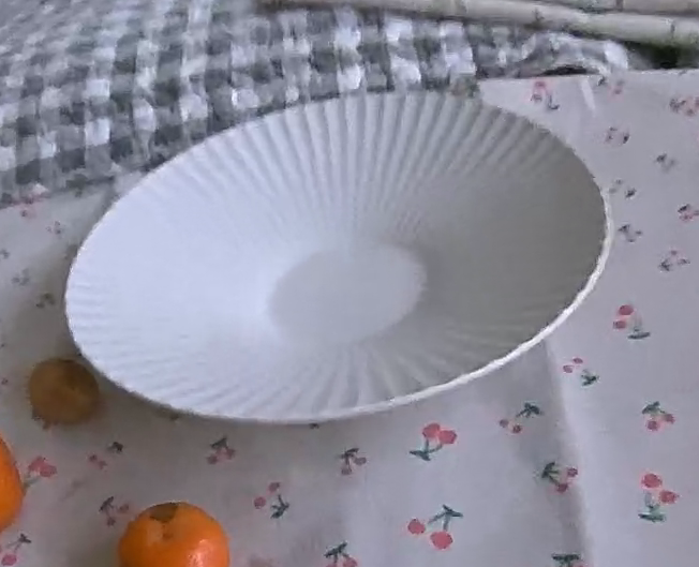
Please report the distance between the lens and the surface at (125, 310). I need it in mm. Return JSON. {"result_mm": 306}
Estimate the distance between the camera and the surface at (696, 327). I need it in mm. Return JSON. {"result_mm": 282}
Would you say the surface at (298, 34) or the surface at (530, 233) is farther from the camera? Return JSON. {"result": "surface at (298, 34)"}
